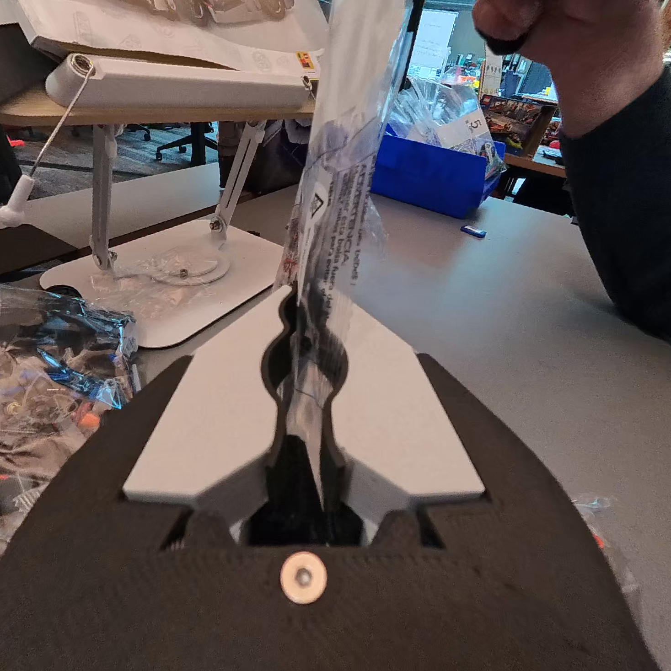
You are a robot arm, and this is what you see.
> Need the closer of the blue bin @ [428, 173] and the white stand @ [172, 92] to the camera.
The white stand.
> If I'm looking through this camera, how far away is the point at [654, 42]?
297 mm.
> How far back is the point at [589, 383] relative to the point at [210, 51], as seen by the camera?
95 mm.
